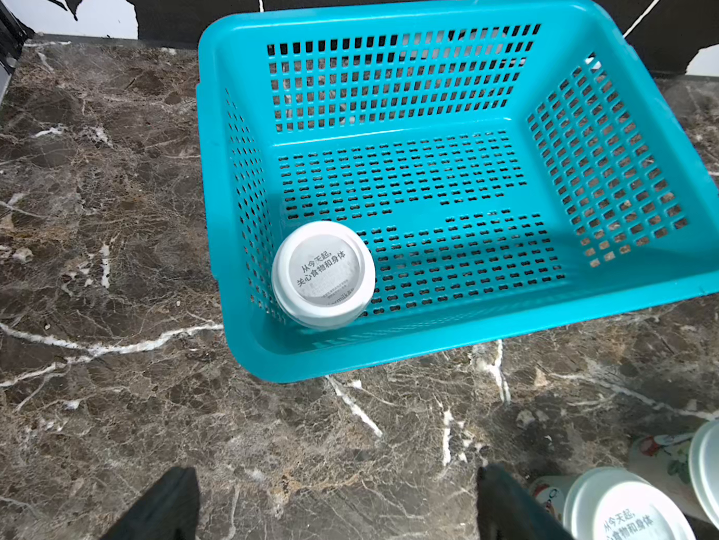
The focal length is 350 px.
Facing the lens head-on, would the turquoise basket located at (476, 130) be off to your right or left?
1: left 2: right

1

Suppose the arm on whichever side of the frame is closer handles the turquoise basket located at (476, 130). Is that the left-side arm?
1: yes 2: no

2

